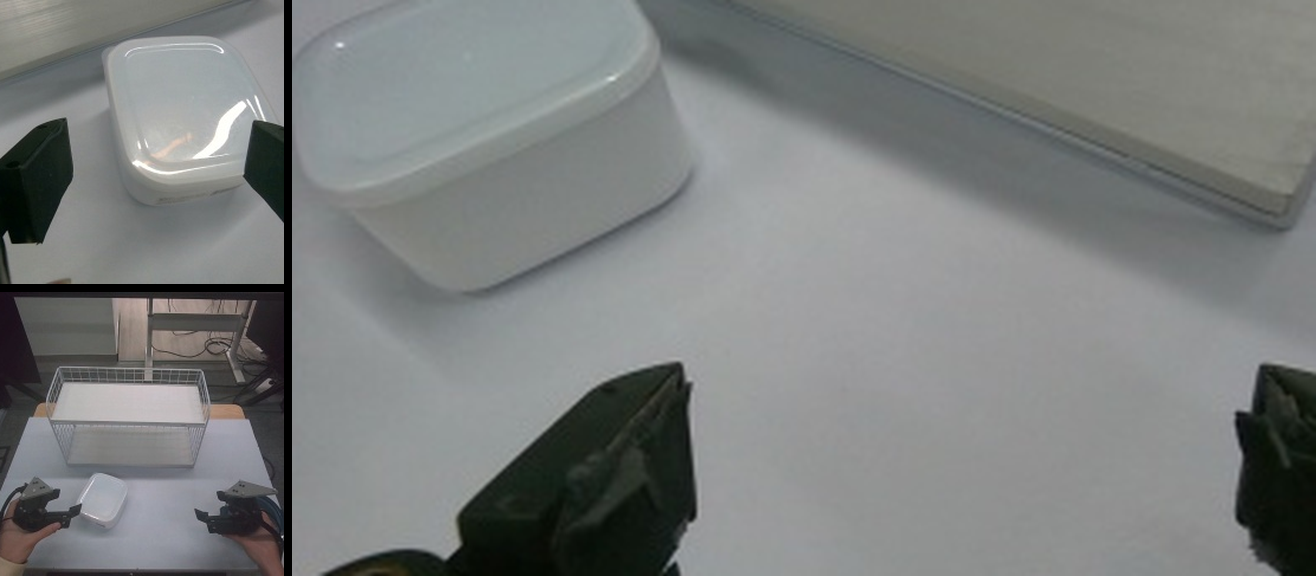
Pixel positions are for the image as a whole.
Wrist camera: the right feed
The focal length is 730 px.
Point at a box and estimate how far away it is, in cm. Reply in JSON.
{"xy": [484, 115], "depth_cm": 24.1}
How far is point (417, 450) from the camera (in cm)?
24.8
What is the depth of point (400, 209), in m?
0.240
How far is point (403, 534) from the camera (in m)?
0.231
